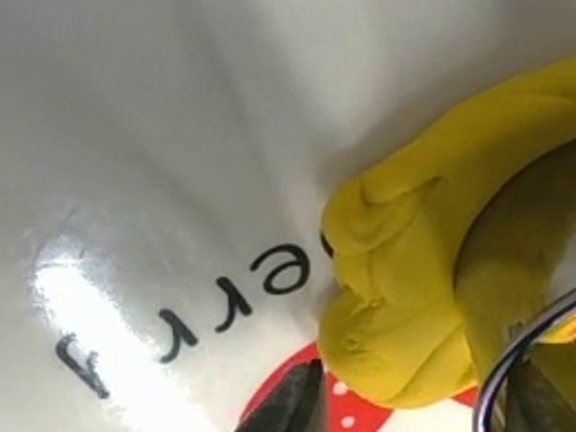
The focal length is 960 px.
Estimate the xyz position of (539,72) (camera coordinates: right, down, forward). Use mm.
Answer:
(37, -21, 137)

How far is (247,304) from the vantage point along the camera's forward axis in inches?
6.07

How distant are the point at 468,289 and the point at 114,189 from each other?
0.056 metres

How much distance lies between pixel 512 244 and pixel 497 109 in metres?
0.021

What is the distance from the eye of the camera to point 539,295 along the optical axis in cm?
13.6

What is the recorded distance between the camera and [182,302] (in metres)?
0.150

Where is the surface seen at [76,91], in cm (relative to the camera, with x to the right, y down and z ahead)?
(-2.5, -1.5, 12.2)

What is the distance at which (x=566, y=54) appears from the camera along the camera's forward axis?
141mm

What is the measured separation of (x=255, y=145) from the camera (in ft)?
0.443

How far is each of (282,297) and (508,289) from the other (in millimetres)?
37

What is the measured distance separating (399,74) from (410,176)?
0.58 inches

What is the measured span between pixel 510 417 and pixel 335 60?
5.2cm

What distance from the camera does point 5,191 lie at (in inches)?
5.03

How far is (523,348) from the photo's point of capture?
0.135 metres

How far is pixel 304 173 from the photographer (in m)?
0.141

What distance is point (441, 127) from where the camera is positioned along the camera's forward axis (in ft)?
0.451

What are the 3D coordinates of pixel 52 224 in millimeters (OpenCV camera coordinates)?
(-31, 1, 133)
